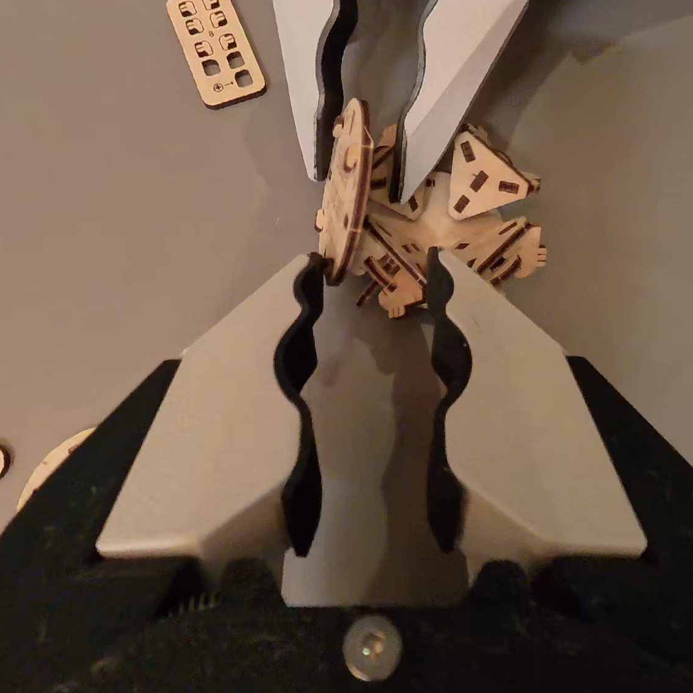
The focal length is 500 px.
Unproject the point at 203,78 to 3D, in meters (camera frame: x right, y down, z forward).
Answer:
(-0.054, -0.104, 0.188)

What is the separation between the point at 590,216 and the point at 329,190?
103mm

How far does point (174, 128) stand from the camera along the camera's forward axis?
0.613 feet

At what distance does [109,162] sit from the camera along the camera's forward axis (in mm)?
184

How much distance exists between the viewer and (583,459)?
0.074 meters

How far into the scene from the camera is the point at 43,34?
7.68 inches

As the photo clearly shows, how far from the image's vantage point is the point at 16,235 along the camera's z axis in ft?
0.587

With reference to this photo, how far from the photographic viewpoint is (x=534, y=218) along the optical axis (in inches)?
7.02

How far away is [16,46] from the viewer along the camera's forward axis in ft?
0.636

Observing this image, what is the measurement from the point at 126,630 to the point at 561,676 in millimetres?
46

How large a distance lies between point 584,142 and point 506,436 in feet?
0.521

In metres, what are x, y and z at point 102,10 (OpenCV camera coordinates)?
(-0.097, -0.136, 0.197)

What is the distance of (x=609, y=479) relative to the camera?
0.071 meters

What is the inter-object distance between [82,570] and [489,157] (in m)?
0.143

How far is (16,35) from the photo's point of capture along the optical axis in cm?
19.5

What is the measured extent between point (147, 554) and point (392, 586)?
0.353 feet

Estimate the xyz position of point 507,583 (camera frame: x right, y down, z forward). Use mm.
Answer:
(20, 28, 60)
